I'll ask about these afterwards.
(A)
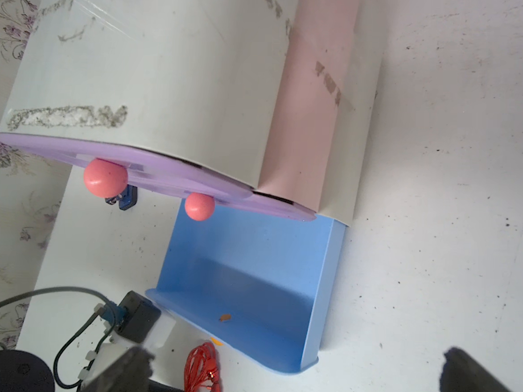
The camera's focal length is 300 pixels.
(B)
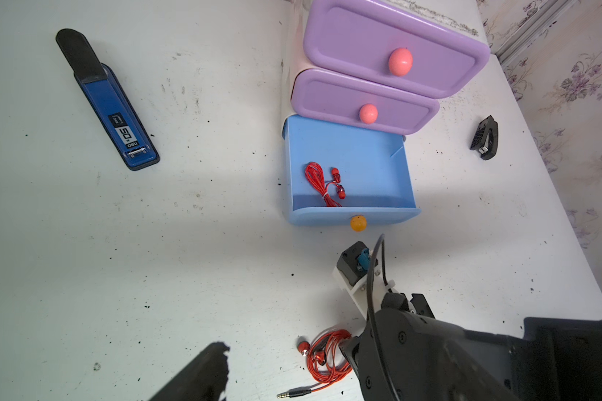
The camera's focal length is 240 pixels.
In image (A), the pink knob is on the left.
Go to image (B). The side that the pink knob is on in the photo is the right.
